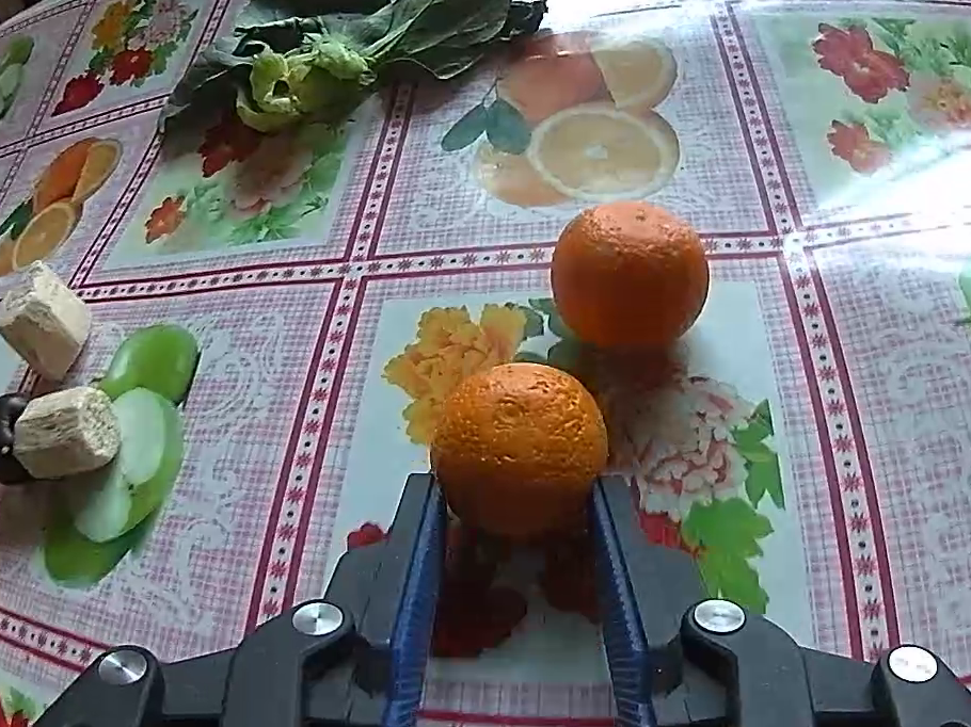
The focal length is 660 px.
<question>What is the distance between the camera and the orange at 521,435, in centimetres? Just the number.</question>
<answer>11.3</answer>
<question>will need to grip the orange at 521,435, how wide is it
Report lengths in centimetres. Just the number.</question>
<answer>3.1</answer>
